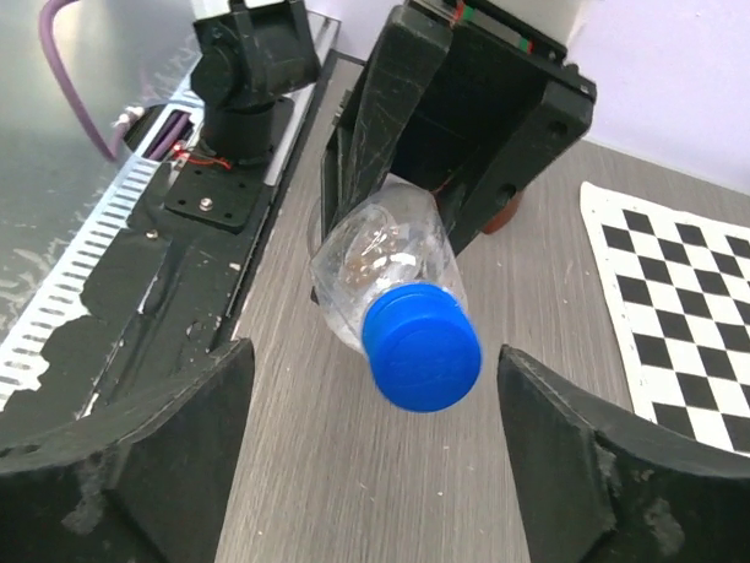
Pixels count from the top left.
Estimate where the bottle is relative to the camera in 3D, returning x, y, z in inches with axes x right, y down, z forward.
Answer: [0.0, -0.3, 6.4]
